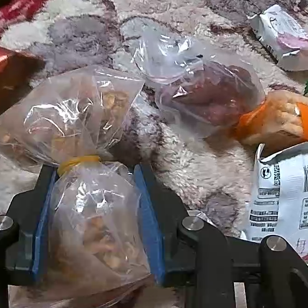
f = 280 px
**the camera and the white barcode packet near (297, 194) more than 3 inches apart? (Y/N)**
Y

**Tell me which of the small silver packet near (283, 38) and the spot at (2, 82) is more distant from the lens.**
small silver packet near (283, 38)

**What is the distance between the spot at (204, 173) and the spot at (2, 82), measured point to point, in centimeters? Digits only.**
13.6

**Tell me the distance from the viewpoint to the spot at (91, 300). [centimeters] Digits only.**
10.3

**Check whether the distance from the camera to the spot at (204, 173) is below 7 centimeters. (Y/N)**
N

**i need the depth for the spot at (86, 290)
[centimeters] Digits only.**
9.8

